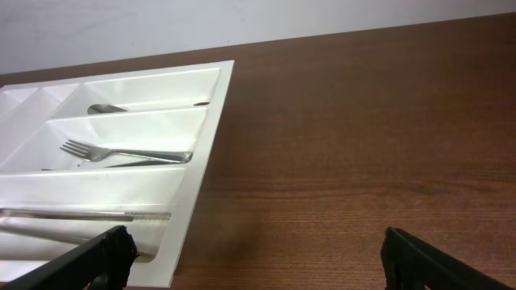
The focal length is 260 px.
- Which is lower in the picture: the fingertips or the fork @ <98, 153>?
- The fingertips.
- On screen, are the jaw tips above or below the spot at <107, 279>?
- Above.
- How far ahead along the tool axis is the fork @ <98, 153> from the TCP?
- Around 27.6 cm.
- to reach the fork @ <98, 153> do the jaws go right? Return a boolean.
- False
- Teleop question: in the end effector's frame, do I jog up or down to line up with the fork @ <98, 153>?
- Down.
